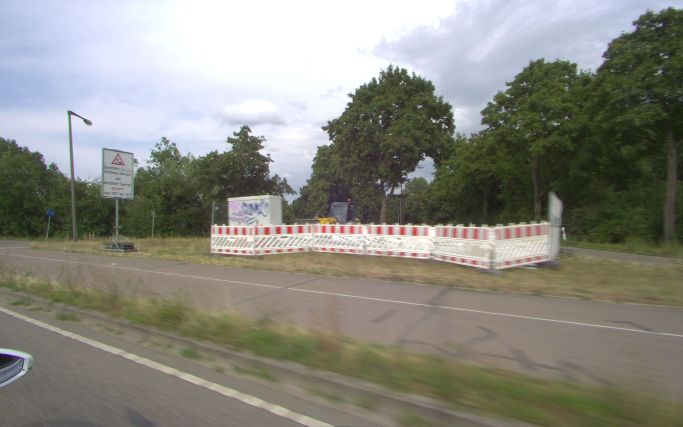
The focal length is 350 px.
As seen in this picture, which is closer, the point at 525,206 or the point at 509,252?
the point at 509,252

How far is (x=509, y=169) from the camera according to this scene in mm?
36595

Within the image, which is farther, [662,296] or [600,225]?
[600,225]

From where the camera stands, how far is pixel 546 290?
6386mm

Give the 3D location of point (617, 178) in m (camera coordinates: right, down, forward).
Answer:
(19.52, -2.81, 24.71)

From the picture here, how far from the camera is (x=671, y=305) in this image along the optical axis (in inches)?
205

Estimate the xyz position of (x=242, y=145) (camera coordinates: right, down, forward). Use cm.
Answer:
(-987, -709, 3459)

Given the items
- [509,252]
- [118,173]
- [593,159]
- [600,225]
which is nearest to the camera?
[509,252]

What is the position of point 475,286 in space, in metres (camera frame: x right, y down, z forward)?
(2.60, 1.23, 6.78)

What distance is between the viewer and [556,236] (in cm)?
1019

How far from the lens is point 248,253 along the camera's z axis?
38.9 feet

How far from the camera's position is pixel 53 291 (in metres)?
6.80

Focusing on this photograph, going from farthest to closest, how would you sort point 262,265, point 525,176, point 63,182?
point 525,176 > point 63,182 > point 262,265

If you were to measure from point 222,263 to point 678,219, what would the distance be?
72.6 ft

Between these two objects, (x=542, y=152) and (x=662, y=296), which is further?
(x=542, y=152)

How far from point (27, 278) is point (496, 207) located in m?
49.3

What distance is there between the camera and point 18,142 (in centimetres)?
3790

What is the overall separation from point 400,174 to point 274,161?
525 inches

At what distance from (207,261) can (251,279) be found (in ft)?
11.6

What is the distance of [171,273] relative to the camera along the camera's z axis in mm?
9114

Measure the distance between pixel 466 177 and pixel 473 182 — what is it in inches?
171

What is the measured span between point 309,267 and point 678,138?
22.2 m

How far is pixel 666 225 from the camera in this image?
1840 centimetres
